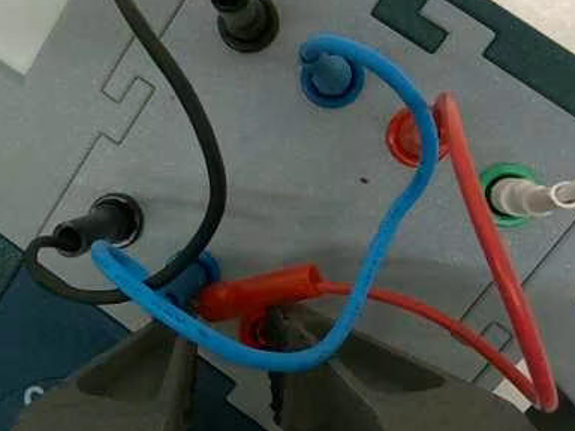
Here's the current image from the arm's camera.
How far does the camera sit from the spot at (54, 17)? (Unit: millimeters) 153
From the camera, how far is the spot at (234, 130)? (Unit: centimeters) 15.5
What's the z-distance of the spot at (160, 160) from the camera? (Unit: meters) 0.157
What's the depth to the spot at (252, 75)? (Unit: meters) 0.153
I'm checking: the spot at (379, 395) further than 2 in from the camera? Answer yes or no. Yes
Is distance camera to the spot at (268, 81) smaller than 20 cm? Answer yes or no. Yes
